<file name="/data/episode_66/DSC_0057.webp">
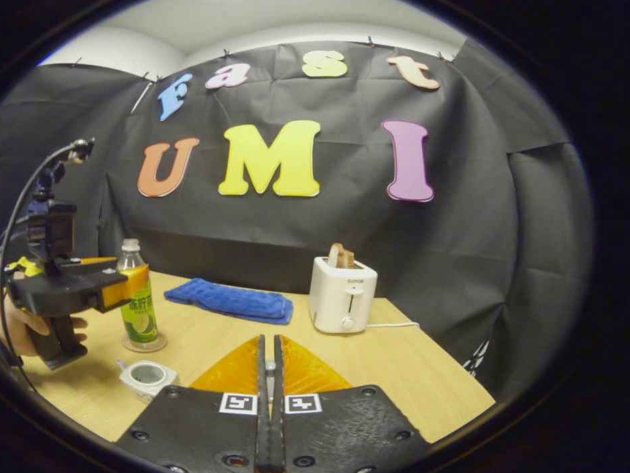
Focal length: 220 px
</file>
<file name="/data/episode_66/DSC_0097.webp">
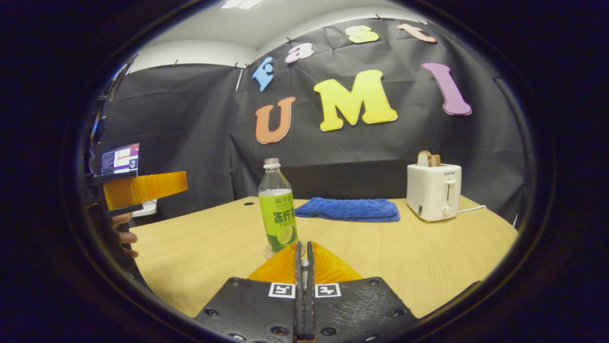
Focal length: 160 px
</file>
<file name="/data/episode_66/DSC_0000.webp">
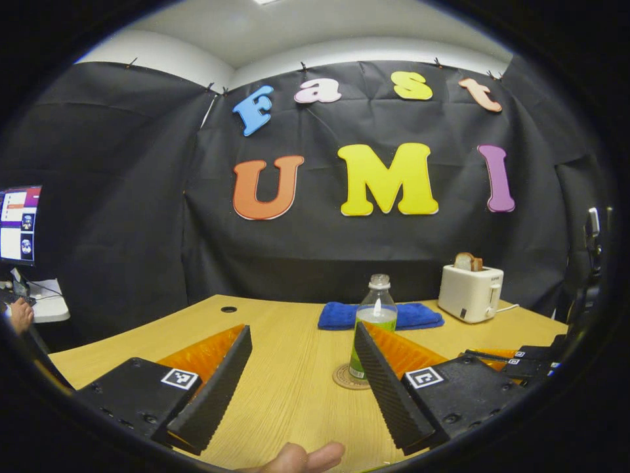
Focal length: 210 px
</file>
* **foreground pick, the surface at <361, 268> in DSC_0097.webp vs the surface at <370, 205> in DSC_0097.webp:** The surface at <361, 268> in DSC_0097.webp.
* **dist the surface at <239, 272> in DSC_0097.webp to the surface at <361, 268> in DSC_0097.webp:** 0.212 metres.
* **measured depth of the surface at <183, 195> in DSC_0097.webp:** 0.769 metres.
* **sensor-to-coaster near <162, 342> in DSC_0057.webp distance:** 0.272 metres.
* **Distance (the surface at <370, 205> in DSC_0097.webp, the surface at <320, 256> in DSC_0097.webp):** 0.410 metres.
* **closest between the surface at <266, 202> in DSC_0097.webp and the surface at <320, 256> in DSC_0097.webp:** The surface at <320, 256> in DSC_0097.webp.
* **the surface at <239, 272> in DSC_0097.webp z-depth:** 0.199 metres.
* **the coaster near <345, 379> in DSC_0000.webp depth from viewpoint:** 0.246 metres.
